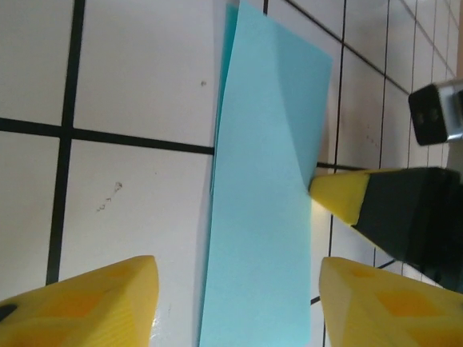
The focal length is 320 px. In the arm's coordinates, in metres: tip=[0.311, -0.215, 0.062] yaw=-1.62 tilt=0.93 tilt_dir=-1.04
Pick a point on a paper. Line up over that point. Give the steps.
Paper: at (274, 99)
Where the gripper would land: (142, 240)
Error right in the picture ~ 0.087 m
Error up in the picture ~ 0.068 m
Picture right, in the arm's axes = (cos(yaw), sin(yaw)) = (cos(-1.62), sin(-1.62)) = (-0.049, -0.999)
Picture up, in the arm's axes = (-sin(yaw), cos(yaw)) = (0.999, -0.049)
Move = error right * picture right + error up * picture up = 0.087 * (-0.049, -0.999) + 0.068 * (0.999, -0.049) = (0.064, -0.090) m
Goal = tip + move = (0.311, -0.215) + (0.064, -0.090) = (0.375, -0.305) m
Distance to move = sqrt(0.064**2 + (-0.090)**2) = 0.110 m
Lined up before moving (within 0.02 m)? 0.110 >= 0.02, so no
